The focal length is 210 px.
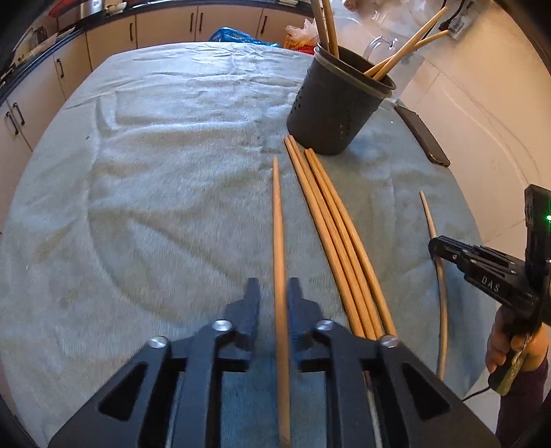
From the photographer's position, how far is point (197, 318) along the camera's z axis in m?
0.12

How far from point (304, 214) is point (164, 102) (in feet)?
0.68

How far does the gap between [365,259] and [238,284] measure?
0.336 ft

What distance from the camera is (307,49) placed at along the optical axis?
0.81 m

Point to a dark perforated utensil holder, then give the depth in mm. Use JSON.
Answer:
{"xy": [331, 103], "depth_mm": 155}

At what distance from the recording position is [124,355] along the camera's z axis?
9.2 centimetres

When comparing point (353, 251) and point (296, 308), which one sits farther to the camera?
point (353, 251)

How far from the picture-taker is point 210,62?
0.842 ft

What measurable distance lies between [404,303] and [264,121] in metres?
0.23

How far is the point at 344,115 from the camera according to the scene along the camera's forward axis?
6.32 inches

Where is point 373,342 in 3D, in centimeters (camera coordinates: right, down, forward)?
(3.9, 4.4, 6.8)

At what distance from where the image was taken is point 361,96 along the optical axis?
13.9cm

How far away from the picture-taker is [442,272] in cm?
18.3

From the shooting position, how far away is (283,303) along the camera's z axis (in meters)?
0.13

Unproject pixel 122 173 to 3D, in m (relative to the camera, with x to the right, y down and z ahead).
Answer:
(-0.130, -0.049, 0.144)

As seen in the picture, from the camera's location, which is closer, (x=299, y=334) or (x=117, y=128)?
(x=299, y=334)

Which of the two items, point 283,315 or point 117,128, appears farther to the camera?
point 117,128

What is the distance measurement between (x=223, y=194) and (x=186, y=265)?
0.203 feet

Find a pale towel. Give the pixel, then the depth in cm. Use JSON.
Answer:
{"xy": [138, 172], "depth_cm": 14.8}

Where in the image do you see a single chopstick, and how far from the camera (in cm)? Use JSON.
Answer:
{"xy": [277, 214], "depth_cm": 16.2}
